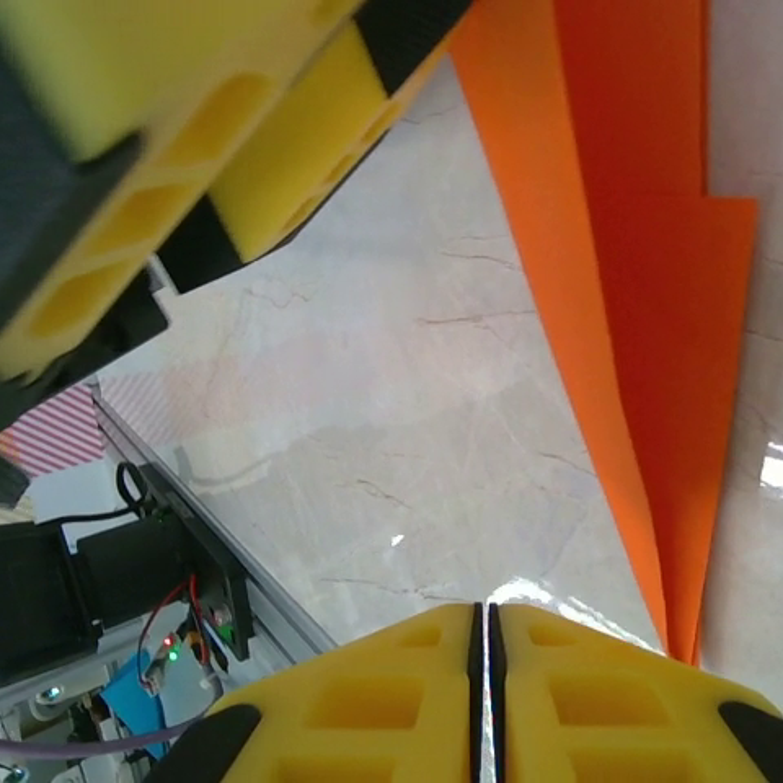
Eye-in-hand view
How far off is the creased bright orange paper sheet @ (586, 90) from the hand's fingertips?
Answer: 9.3 cm
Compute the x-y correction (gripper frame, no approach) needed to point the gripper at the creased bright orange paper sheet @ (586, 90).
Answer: right by 1.8 cm, then up by 7.1 cm
